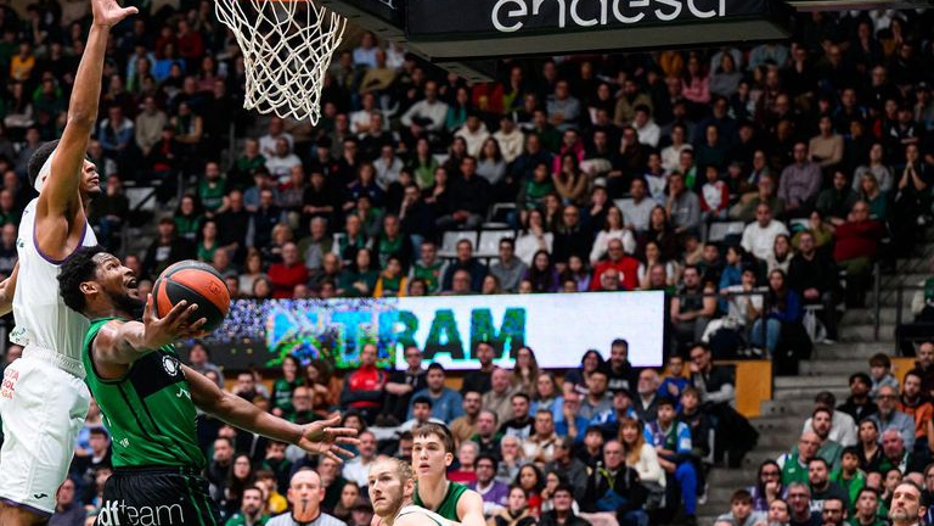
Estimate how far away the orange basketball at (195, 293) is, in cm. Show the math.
Edge pixels: (152, 296), (230, 297)
Real span ≈ 32.7 cm
Span in pixels = √((230 − 152)² + (297 − 296)²) = 78 px
Focal length ≈ 1870 px
Distance from the camera = focal length × real span / span in pixels = 1870 × 32.7 / 78 = 784.0 cm
